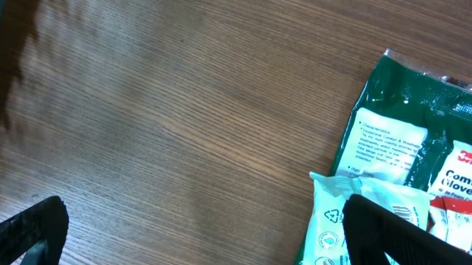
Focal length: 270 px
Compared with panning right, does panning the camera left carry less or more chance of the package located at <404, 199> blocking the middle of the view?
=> less
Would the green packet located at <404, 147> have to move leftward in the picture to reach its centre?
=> yes
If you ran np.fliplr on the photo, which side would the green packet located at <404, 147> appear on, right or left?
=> left
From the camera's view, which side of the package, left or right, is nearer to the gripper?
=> left
